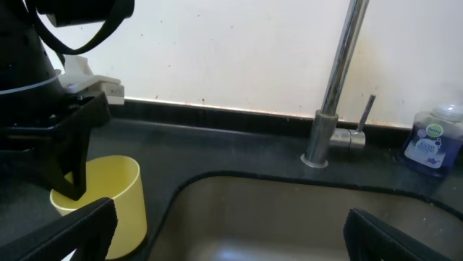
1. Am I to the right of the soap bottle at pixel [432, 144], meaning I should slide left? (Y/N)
N
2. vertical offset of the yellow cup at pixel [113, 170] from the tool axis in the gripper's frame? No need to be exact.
8 cm down
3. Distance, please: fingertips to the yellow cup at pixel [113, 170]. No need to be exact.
20 cm
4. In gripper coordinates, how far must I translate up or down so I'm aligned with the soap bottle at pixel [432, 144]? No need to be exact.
12 cm down
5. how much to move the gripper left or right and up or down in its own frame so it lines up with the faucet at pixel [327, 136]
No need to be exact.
15 cm right, then 11 cm down
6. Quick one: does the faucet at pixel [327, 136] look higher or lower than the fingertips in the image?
higher
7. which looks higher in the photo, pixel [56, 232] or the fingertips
the fingertips
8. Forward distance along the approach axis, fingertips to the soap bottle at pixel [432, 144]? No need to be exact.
26 cm
